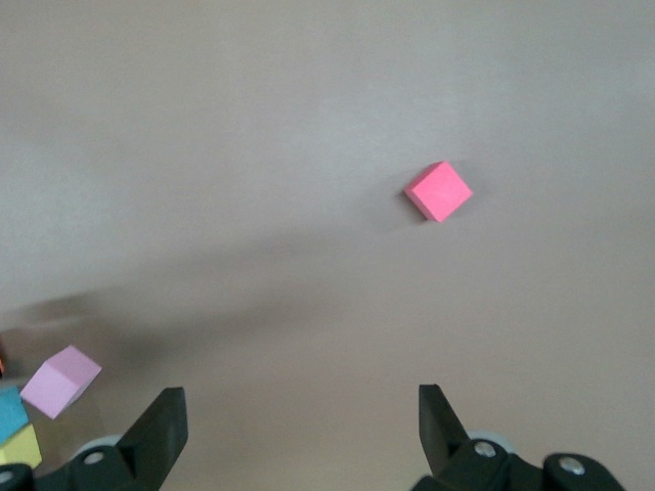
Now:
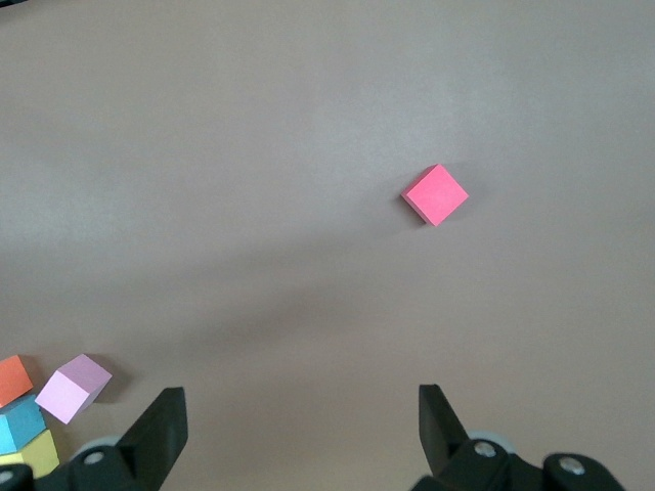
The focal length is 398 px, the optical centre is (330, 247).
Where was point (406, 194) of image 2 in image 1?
[411, 190]
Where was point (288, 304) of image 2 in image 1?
[287, 297]
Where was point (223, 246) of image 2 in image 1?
[223, 236]
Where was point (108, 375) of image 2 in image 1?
[98, 368]
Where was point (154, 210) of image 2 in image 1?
[151, 198]
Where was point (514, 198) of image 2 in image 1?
[513, 198]
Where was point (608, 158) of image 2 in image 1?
[604, 161]
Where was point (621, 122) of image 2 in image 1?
[617, 127]
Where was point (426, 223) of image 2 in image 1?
[428, 219]
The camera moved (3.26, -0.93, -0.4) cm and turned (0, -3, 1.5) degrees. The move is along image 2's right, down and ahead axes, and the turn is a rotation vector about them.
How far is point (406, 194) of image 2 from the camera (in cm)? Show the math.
Same point in image 1: (411, 190)
Lens distortion: small
With the camera's turn undone = (411, 190) rotated by (0, 3, -1.5) degrees = (431, 187)
Shift in x = 431 - 406 = 25 px
Pixels from centre = 431 - 330 = 101 px
Depth = (focal length * move right - pixels from centre * move ahead) / shift = (398 * 3.26 - 101 * (-0.4)) / 25 = (1297.48 - (-40.4)) / 25 = 1337.88 / 25 = 53.5 cm
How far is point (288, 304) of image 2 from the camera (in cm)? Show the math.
Same point in image 1: (287, 297)
Lens distortion: small
With the camera's turn undone = (287, 297) rotated by (0, 3, -1.5) degrees = (309, 298)
Shift in x = 309 - 288 = 21 px
Pixels from centre = 309 - 330 = -21 px
Depth = (focal length * move right - pixels from centre * move ahead) / shift = (398 * 3.26 - (-21) * (-0.4)) / 21 = (1297.48 - 8.4) / 21 = 1289.08 / 21 = 61.4 cm
